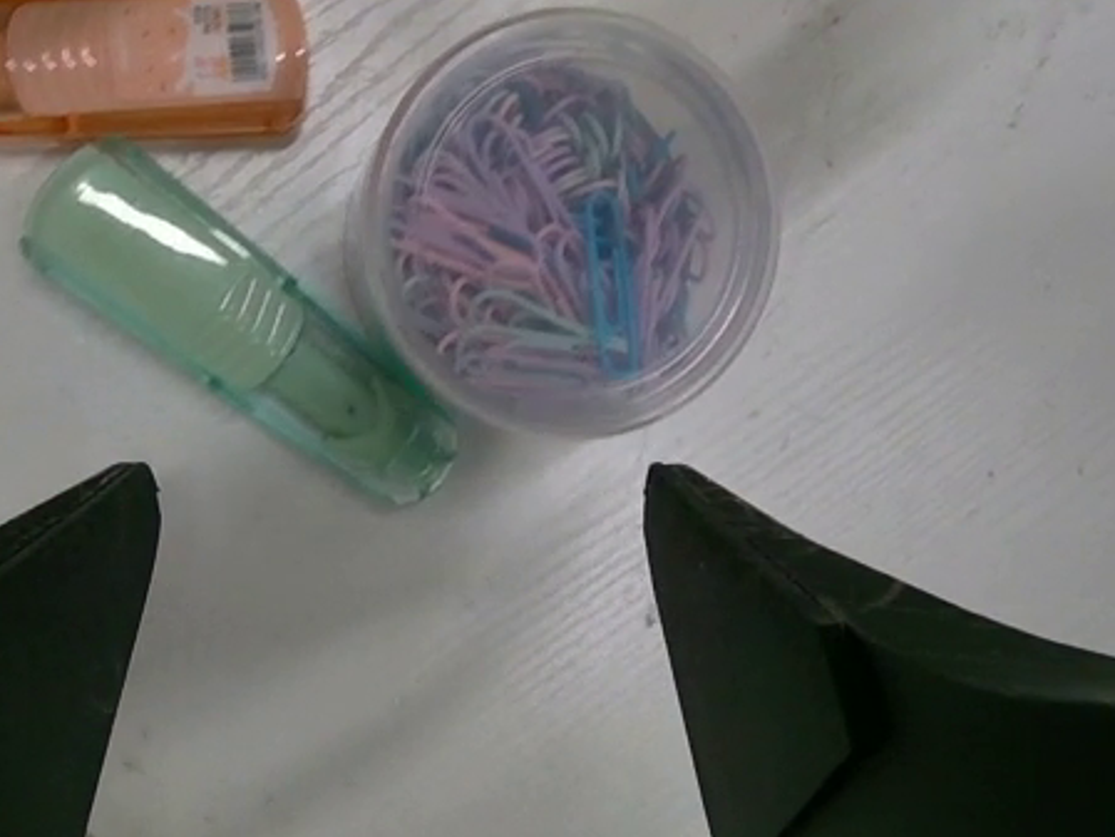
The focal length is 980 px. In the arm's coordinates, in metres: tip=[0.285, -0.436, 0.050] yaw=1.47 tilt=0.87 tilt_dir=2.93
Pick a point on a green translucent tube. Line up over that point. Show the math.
Green translucent tube: at (117, 229)
Where the gripper would land: (378, 465)
Error right in the picture ~ -0.044 m
Error up in the picture ~ 0.041 m
Picture right, in the arm's axes = (cos(yaw), sin(yaw)) = (cos(1.47), sin(1.47)) = (0.101, 0.995)
Picture up, in the arm's axes = (-sin(yaw), cos(yaw)) = (-0.995, 0.101)
Move = error right * picture right + error up * picture up = -0.044 * (0.101, 0.995) + 0.041 * (-0.995, 0.101) = (-0.045, -0.040) m
Goal = tip + move = (0.285, -0.436) + (-0.045, -0.040) = (0.240, -0.476) m
Distance to move = sqrt((-0.045)**2 + (-0.040)**2) = 0.060 m
Lined up before the move (within 0.02 m)? 0.060 >= 0.02, so no
